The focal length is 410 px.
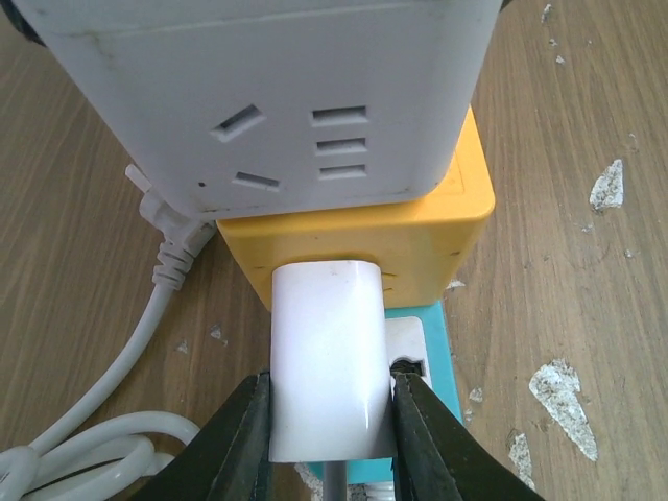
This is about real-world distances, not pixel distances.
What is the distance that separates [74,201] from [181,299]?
0.276ft

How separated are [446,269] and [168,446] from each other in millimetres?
126

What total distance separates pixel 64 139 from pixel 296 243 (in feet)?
0.676

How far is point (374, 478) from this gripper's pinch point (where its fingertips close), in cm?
3.7

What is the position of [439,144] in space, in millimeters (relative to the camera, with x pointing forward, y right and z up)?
(66, 17, 18)

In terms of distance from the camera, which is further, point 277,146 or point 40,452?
point 40,452

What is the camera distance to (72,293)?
0.186 m

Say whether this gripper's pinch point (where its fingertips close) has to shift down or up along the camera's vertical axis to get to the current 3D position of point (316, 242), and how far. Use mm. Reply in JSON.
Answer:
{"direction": "up", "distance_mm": 37}

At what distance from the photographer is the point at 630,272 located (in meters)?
0.163

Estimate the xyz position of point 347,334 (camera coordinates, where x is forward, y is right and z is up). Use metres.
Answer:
(0.086, 0.003, -0.017)

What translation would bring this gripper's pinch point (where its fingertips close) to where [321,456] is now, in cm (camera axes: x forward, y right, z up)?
(-1.8, -0.3, -0.4)

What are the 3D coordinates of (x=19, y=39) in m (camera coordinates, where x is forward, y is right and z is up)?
(0.262, -0.202, 0.139)

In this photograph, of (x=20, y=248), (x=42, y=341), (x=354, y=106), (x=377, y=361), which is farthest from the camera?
(x=20, y=248)

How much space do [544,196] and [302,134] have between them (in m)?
0.156

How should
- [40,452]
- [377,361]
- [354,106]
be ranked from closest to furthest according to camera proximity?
[354,106], [377,361], [40,452]

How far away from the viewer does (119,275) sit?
0.187 meters

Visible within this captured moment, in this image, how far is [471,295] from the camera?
0.547 ft

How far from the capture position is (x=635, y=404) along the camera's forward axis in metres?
0.145

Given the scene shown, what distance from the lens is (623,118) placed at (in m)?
0.193

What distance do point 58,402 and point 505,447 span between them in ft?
0.576

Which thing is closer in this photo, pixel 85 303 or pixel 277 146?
pixel 277 146

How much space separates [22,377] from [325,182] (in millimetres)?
178

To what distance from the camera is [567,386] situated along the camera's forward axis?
15.0 cm

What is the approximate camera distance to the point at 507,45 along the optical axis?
0.218 metres

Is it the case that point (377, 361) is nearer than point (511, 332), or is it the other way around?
point (377, 361)

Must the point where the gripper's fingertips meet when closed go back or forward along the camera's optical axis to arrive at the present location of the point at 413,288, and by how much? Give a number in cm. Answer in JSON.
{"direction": "forward", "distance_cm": 2.0}

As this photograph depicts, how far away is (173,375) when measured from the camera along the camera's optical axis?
166 mm
